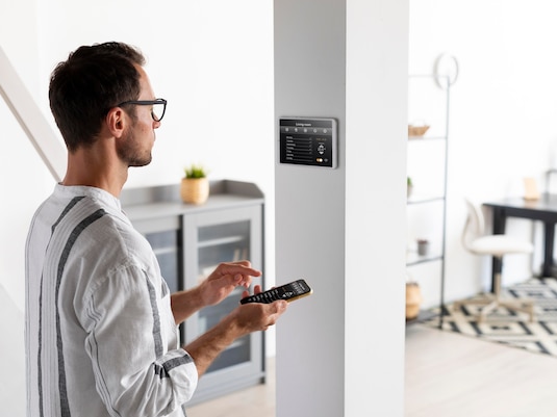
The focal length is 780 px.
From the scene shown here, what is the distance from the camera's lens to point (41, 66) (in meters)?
3.62

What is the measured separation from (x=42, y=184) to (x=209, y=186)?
1.12 m

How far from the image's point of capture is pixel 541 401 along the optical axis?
415 cm

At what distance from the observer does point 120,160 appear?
1.58 meters

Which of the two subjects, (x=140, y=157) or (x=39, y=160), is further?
(x=39, y=160)

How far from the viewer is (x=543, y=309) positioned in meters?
5.87

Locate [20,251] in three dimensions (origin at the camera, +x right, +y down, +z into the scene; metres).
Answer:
(-1.18, 0.19, 3.56)

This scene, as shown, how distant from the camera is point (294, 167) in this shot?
2.42m

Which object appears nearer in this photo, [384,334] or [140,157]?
[140,157]

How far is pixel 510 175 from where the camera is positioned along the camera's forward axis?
6.59 metres

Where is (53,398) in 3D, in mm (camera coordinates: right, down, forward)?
(-443, 375, 1539)

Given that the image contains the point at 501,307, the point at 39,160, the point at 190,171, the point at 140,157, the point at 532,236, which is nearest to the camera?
the point at 140,157

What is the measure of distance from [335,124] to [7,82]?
3.38 feet

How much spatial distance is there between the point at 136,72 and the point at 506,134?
17.6 feet

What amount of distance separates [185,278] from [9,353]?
4.85 ft

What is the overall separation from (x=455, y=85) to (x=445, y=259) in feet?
4.31

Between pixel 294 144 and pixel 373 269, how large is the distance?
1.50 ft

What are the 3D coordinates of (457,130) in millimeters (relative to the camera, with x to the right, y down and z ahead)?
(1368, -596, 5973)

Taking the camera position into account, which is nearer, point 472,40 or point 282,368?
point 282,368

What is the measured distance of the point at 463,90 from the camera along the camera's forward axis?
5.99m

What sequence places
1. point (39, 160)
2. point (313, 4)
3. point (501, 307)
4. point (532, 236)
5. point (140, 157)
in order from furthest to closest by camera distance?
point (532, 236) → point (501, 307) → point (39, 160) → point (313, 4) → point (140, 157)

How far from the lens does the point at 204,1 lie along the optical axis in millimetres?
4323

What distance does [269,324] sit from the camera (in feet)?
5.52
